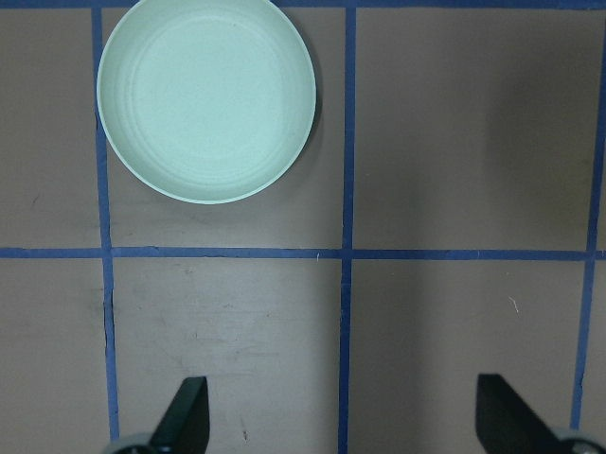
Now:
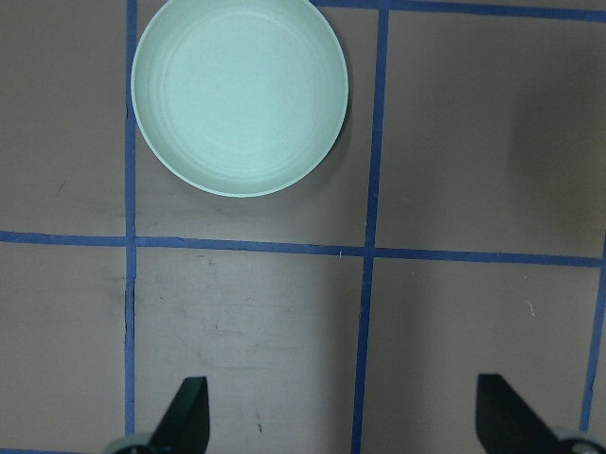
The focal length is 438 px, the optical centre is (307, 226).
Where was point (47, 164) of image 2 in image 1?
[20, 178]
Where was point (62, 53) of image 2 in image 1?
[30, 66]
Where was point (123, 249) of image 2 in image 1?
[99, 260]
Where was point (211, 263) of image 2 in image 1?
[188, 271]
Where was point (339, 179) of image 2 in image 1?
[313, 181]
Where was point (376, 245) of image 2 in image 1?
[353, 246]
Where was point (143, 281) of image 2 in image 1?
[121, 291]
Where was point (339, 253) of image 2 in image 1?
[316, 256]
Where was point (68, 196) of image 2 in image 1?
[42, 209]
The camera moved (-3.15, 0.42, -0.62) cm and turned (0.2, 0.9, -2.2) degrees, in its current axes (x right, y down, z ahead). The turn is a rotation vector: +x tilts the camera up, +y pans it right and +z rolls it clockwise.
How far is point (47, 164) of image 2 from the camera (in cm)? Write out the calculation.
Match in image 1: (20, 178)
Lens distortion: small
Without the rotation = (20, 178) rotated by (-0.2, -0.9, 2.2) degrees = (12, 168)
Parallax in x = 12 - 47 = -35 px
Pixels from centre = 12 - 307 = -295 px
Depth = (focal length * move right - pixels from centre * move ahead) / parallax = (438 * (-3.15) - (-295) * (-0.62)) / (-35) = (-1379.7 - 182.9) / (-35) = -1562.6 / (-35) = 44.6 cm
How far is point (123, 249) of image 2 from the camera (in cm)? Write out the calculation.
Match in image 1: (99, 260)
Lens distortion: small
Without the rotation = (99, 260) rotated by (-0.2, -0.9, 2.2) degrees = (89, 254)
Parallax in x = 89 - 123 = -34 px
Pixels from centre = 89 - 307 = -218 px
Depth = (focal length * move right - pixels from centre * move ahead) / parallax = (438 * (-3.15) - (-218) * (-0.62)) / (-34) = (-1379.7 - 135.16) / (-34) = -1514.86 / (-34) = 44.6 cm
